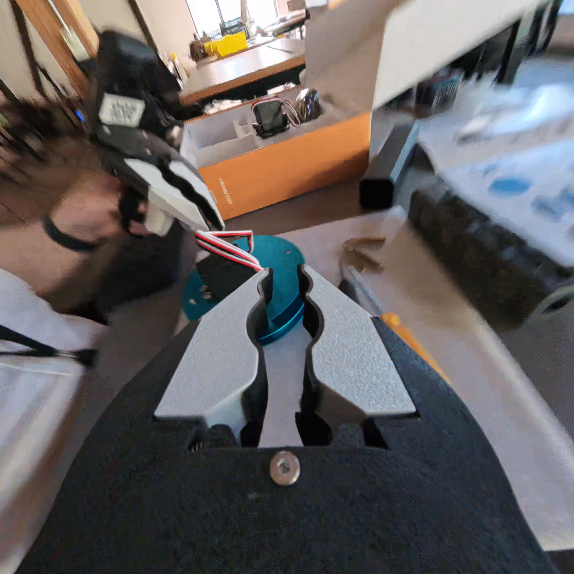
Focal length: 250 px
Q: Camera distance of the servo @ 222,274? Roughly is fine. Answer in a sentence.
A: The depth of the servo @ 222,274 is 212 millimetres.
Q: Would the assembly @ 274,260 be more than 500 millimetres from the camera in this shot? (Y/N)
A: N
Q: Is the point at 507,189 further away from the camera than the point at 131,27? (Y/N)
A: N
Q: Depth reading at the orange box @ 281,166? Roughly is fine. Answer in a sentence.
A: The camera sees the orange box @ 281,166 at a depth of 376 millimetres.
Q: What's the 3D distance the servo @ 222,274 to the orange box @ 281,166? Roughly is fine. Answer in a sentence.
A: The segment joining the servo @ 222,274 and the orange box @ 281,166 has a length of 238 millimetres.
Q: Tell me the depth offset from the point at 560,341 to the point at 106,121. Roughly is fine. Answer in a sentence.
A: With the point at 560,341 set to zero depth, the point at 106,121 sits at 82 millimetres.
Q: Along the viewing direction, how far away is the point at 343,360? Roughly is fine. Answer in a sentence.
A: The z-distance from the camera to the point at 343,360 is 78 millimetres.
